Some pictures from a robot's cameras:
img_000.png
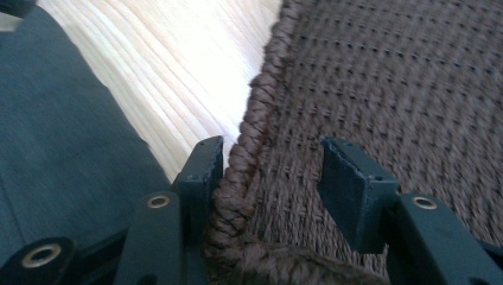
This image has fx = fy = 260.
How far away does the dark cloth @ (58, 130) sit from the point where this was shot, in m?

0.158 m

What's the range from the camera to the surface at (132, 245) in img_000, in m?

0.053 m

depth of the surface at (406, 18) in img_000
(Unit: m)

0.245 m

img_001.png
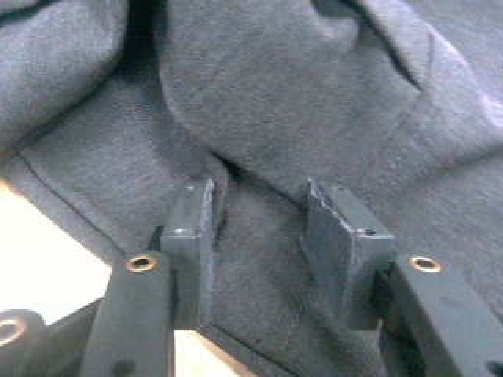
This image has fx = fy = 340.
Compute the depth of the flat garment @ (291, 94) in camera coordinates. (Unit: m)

0.110 m

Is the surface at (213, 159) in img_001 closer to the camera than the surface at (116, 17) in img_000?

yes

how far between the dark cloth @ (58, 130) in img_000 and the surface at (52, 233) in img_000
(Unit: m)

0.062 m

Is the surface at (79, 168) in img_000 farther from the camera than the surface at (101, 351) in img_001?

yes

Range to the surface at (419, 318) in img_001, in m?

0.059 m

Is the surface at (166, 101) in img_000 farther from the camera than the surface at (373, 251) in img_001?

yes

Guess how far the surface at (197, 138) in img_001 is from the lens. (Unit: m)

0.109 m

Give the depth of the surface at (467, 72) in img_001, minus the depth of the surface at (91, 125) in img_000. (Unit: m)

-0.037 m

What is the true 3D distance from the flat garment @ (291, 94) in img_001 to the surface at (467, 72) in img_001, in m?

0.068 m

